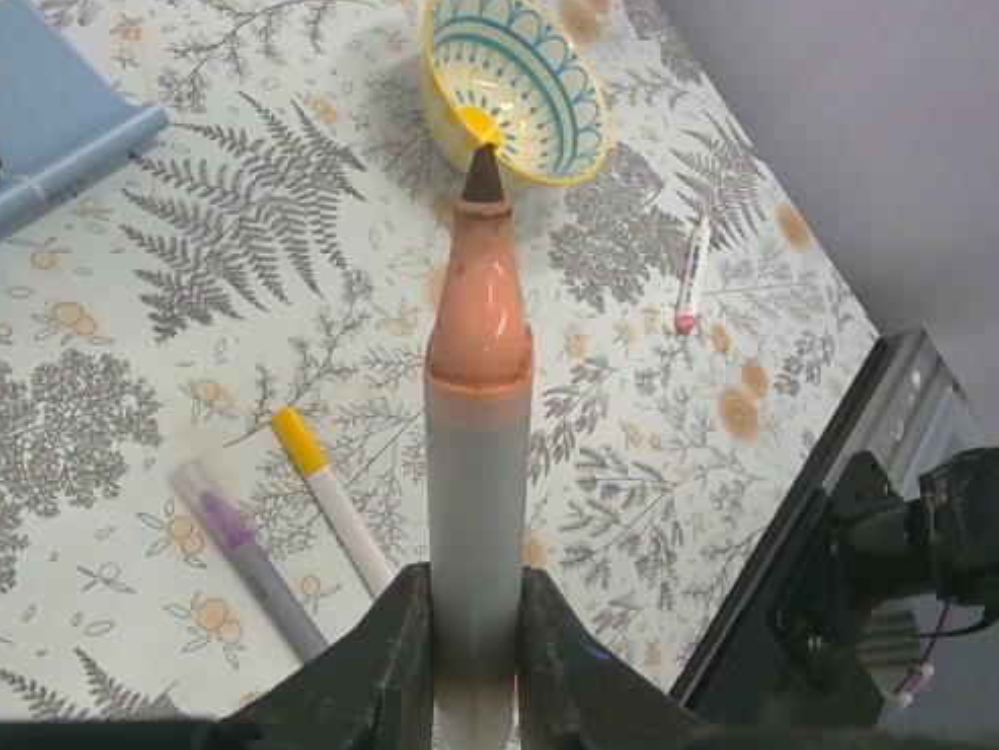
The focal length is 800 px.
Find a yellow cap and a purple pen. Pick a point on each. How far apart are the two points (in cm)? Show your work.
Yellow cap: pixel (288, 424), depth: about 34.5 cm
Purple pen: pixel (217, 511), depth: about 31.3 cm
Difference across the image: about 4.2 cm
Depth difference = 34.5 - 31.3 = 3.2 cm
Total distance = sqrt(difference across the image^2 + depth difference^2) = sqrt(4.2^2 + 3.2^2) = 5.3 cm
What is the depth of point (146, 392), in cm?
32.2
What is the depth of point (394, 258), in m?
0.412
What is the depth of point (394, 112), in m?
0.440
